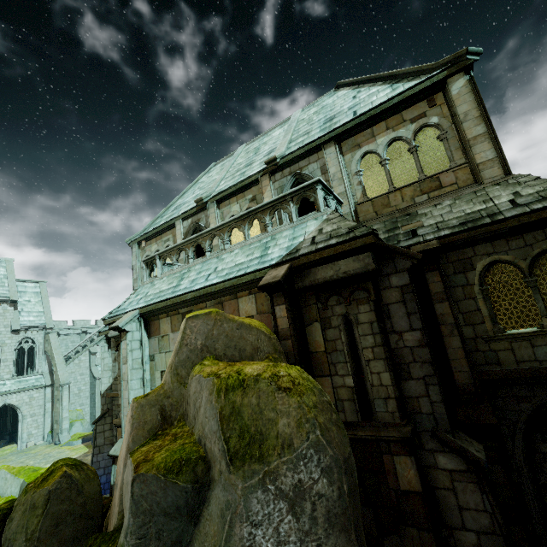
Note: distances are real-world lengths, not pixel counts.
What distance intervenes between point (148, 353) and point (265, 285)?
21.8ft

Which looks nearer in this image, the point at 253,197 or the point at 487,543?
the point at 487,543

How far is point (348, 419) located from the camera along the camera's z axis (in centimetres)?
643

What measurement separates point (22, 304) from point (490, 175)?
4378cm

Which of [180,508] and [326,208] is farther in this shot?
[326,208]

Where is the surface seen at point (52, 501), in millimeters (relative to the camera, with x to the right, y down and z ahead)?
(-4273, 4405, 5289)

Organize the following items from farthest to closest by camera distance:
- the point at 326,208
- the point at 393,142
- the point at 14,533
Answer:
the point at 393,142, the point at 326,208, the point at 14,533

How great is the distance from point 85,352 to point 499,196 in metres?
44.1

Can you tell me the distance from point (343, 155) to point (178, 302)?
837 centimetres

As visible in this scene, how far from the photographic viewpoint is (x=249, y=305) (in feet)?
27.1

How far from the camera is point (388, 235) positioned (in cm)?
870

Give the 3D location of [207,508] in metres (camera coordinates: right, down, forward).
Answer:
(-0.86, 3.05, 3.54)

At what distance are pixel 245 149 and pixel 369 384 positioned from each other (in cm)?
1644

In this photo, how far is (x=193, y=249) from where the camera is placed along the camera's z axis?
1130 cm

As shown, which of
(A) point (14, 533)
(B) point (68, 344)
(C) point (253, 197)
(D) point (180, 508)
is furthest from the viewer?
(B) point (68, 344)

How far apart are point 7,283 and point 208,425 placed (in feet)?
131

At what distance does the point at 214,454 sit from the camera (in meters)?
3.73

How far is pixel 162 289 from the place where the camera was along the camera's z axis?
10867 mm

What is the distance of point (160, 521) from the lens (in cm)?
362

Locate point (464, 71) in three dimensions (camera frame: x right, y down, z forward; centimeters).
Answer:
(602, -637, 862)

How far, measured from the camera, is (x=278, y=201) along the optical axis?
921 cm

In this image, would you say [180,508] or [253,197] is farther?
[253,197]

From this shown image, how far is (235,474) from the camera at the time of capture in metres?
3.32
